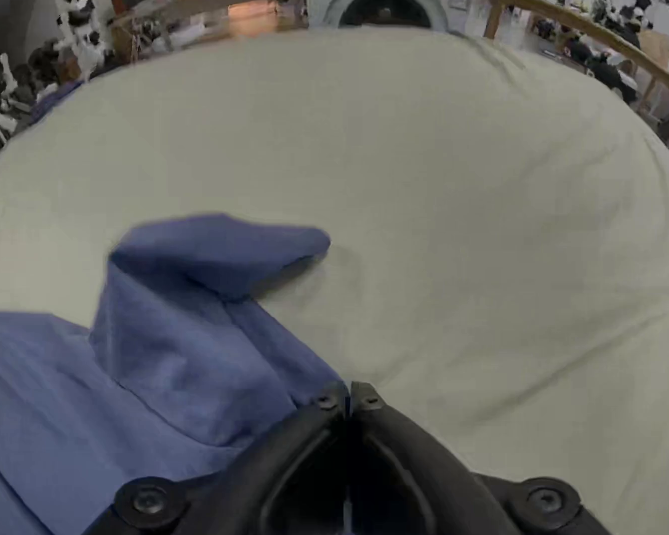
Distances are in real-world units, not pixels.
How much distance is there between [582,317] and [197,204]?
0.292 metres

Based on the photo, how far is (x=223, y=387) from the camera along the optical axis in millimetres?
167

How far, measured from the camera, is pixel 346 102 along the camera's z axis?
27.8 centimetres

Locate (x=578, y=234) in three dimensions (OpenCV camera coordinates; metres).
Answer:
(0.190, -0.024, 0.168)

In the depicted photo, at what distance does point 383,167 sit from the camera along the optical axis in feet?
0.701

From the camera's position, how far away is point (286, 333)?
0.587 feet

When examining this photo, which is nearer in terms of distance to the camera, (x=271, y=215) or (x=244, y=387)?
(x=244, y=387)

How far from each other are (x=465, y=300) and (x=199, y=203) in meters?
0.205

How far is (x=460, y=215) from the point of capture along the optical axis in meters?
0.183

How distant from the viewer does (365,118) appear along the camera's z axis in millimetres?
256

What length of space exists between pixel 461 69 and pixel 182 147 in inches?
15.95

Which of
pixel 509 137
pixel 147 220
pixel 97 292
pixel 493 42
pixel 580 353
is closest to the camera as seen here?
pixel 580 353

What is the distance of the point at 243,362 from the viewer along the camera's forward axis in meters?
0.175

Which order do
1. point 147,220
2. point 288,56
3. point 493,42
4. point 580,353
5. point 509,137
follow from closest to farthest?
point 580,353
point 147,220
point 509,137
point 288,56
point 493,42

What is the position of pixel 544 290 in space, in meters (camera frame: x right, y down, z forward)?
(0.133, 0.015, 0.149)

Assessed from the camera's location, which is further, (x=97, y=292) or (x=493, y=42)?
(x=493, y=42)

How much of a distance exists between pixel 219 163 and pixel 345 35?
0.493 meters

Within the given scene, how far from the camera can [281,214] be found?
195 millimetres

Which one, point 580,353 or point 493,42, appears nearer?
point 580,353

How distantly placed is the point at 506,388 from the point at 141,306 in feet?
0.811

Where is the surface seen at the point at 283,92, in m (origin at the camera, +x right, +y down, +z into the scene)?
(-0.066, -0.219, 0.310)

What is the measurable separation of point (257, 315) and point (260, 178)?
10.8cm

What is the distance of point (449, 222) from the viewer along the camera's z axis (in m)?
0.181
